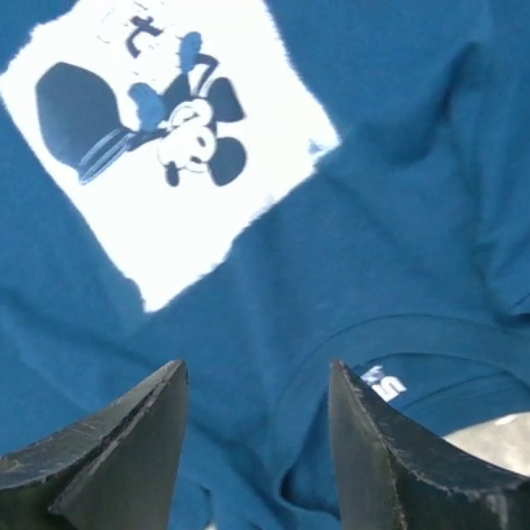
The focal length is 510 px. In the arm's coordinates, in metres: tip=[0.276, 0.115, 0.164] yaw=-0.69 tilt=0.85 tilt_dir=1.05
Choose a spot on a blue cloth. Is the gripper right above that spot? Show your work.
Blue cloth: pixel (508, 153)
Where the gripper would land: (316, 332)
Offset right in the image ≈ 0.100 m
Offset up in the image ≈ 0.094 m
Image right, in the arm's axes = (cos(yaw), sin(yaw)) = (cos(-0.69), sin(-0.69)) = (0.771, -0.637)
Image up, in the arm's axes = (-sin(yaw), cos(yaw)) = (0.637, 0.771)
Move = offset right × image right + offset up × image up = 0.100 × (0.771, -0.637) + 0.094 × (0.637, 0.771) = (0.137, 0.009) m
Goal = tip + move = (0.276, 0.115) + (0.137, 0.009) = (0.413, 0.124) m
Length of the move = √(0.137² + 0.009²) = 0.137 m
Lined up (within 0.02 m)? 0.137 ≥ 0.02, so no
